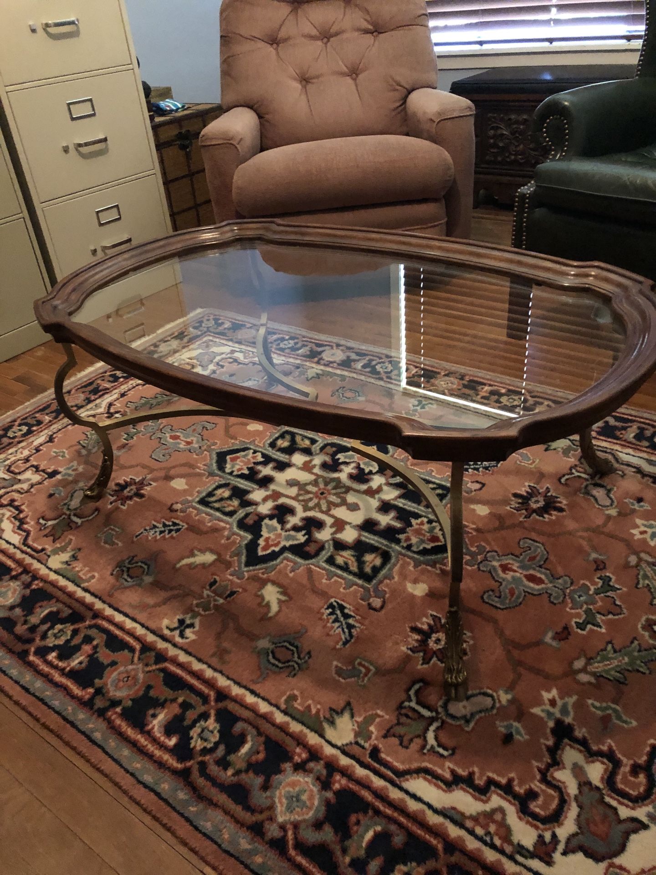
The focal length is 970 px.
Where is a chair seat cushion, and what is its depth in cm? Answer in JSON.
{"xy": [341, 174], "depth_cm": 208.9}
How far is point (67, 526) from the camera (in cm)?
158.1
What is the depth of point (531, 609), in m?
1.342
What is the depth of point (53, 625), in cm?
139.1
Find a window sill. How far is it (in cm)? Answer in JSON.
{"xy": [537, 56], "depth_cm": 274.9}
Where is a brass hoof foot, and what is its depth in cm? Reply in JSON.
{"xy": [455, 656], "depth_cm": 123.5}
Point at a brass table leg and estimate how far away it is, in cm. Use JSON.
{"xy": [454, 558], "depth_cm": 121.3}
